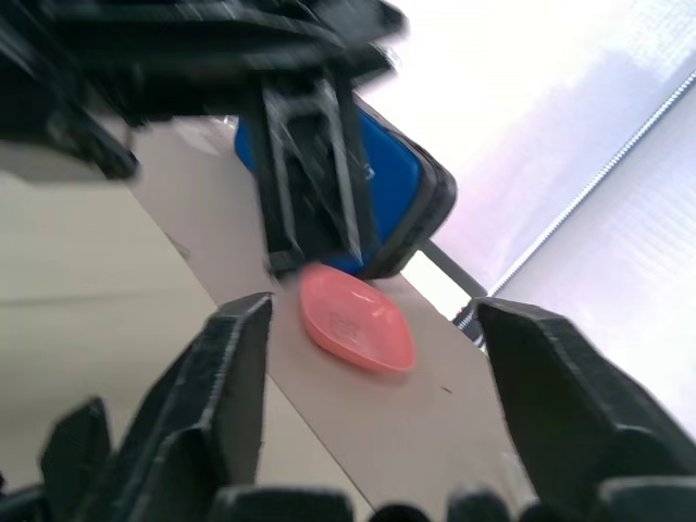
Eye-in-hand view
Would the pink dish at (357, 320) be more than 30 cm from the camera in this shot? (Y/N) Answer: Y
Where along the depth axis is pixel (619, 27), counting from the camera? Roughly is fine. Answer: 76 cm
How far back from the lens is pixel (509, 396)? Roughly is fine. Answer: 9 cm
What depth would a depth sensor at the camera report for pixel (657, 351)? Roughly is fine. Answer: 73 cm
Determine whether pixel (263, 86) or pixel (203, 351) is closer to the camera. Answer: Pixel (203, 351)
Relative to the camera, is pixel (605, 177) nearer than pixel (77, 112)? (Y/N) Answer: N
